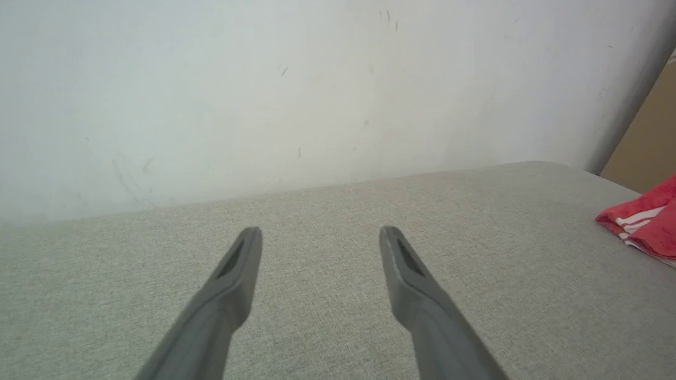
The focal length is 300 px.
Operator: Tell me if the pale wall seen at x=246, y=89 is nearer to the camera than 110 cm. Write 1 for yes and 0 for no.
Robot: 1
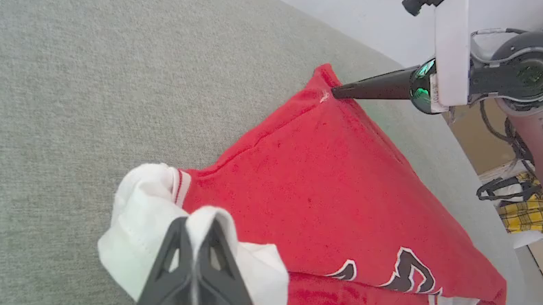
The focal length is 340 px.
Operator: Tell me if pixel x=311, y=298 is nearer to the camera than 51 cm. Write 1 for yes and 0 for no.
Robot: 1
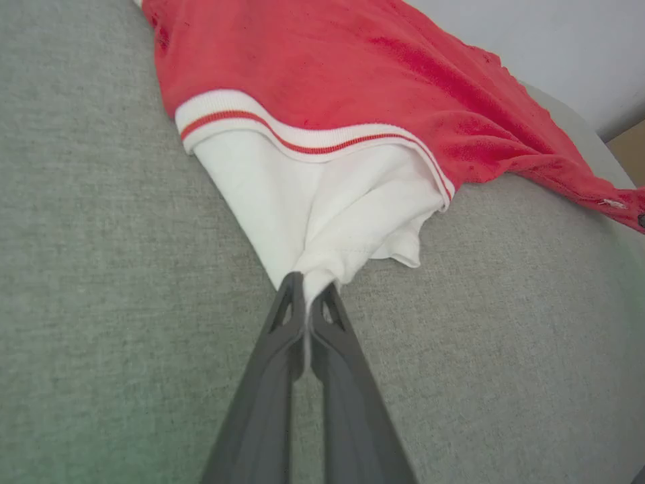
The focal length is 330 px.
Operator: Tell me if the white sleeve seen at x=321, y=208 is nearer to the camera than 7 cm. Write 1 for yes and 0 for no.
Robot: 0
